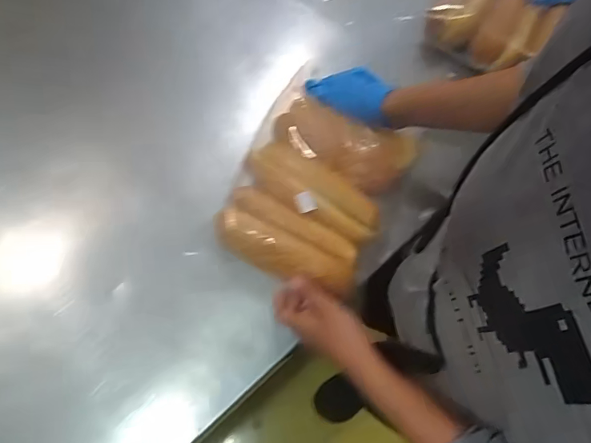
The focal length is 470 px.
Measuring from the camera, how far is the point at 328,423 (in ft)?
4.315

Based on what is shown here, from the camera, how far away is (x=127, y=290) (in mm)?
569

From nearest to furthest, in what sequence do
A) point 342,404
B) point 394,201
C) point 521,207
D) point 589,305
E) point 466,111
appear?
1. point 589,305
2. point 521,207
3. point 466,111
4. point 394,201
5. point 342,404

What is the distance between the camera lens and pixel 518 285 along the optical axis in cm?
27.2

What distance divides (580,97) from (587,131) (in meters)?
0.021

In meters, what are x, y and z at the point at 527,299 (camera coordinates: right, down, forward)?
(0.131, 0.044, 0.264)

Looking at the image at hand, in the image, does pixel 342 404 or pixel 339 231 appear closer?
pixel 339 231

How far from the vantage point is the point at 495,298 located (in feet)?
0.970

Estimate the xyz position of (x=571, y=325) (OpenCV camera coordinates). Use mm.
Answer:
(138, 52, 233)

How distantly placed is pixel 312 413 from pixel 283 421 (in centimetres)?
8.8

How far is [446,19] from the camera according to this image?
0.627m

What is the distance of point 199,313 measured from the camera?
23.12 inches

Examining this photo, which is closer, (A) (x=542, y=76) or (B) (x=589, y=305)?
(B) (x=589, y=305)

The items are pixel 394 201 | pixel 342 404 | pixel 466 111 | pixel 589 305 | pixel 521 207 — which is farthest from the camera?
pixel 342 404

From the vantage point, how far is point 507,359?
28.5cm

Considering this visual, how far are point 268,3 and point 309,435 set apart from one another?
1.131 metres

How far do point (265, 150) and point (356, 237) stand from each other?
149mm

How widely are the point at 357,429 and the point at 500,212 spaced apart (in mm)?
1214

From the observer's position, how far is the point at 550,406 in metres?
0.249

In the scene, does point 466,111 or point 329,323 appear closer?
point 329,323

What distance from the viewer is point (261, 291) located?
588 millimetres

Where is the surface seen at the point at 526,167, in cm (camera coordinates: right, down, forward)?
(13.5, -3.2, 27.2)

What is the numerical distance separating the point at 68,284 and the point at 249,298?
0.220 metres
